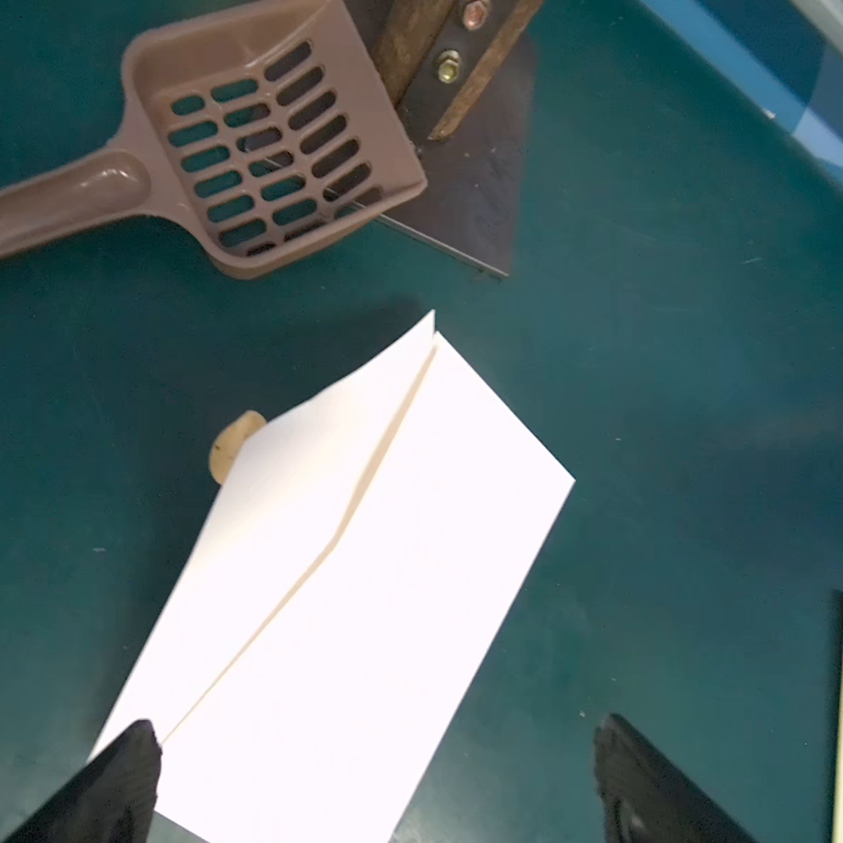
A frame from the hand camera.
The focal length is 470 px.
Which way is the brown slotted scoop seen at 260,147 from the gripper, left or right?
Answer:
Left.
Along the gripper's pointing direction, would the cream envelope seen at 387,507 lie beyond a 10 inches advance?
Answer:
No.
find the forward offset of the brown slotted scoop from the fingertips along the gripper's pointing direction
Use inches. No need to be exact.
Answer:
7 inches.
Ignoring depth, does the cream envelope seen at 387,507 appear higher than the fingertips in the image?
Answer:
Yes.
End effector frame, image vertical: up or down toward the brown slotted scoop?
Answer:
Up.
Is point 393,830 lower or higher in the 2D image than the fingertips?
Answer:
Lower.
